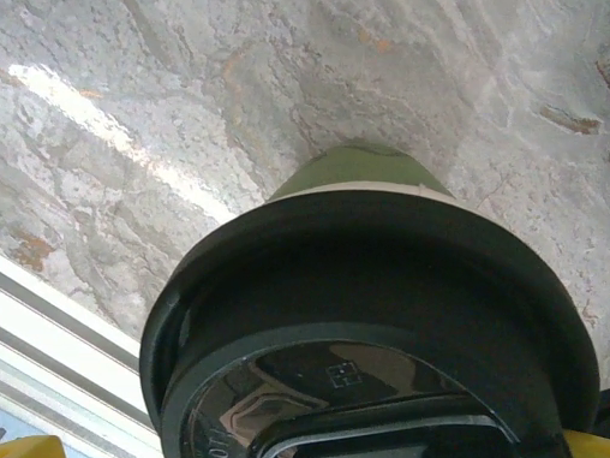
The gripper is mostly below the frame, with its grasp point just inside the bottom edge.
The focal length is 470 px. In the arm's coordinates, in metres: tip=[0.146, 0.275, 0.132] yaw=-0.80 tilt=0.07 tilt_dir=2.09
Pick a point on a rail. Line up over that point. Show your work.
Rail: at (3, 349)
Going straight down, the gripper lands at: (297, 454)
Gap right in the picture ≈ -0.160 m
Gap up in the picture ≈ -0.060 m (as if seen from straight overhead; perspective puts the point's pixel above the landing spot)
Picture right, in the arm's axes = (cos(yaw), sin(yaw)) = (cos(-0.80), sin(-0.80)) = (0.697, -0.717)
Picture up, in the arm's axes = (-sin(yaw), cos(yaw)) = (0.717, 0.697)
Move = gap right · picture right + gap up · picture up = -0.160 · (0.697, -0.717) + (-0.060) · (0.717, 0.697) = (-0.155, 0.073) m
New position = tip + move = (0.146, 0.275) + (-0.155, 0.073) = (-0.009, 0.348) m
Length of the move = √((-0.155)² + 0.073²) = 0.171 m
Lined up already (within 0.02 m)? 0.171 ≥ 0.02, so no
